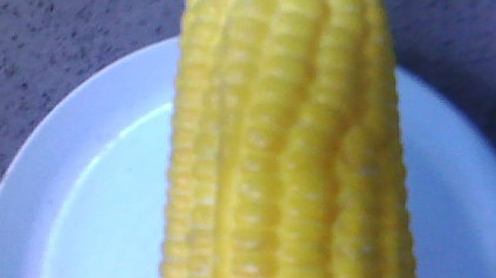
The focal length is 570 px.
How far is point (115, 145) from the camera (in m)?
0.205
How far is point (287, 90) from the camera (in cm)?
9.0
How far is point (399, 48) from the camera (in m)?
0.196
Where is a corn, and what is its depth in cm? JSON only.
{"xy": [288, 266], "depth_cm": 8.5}
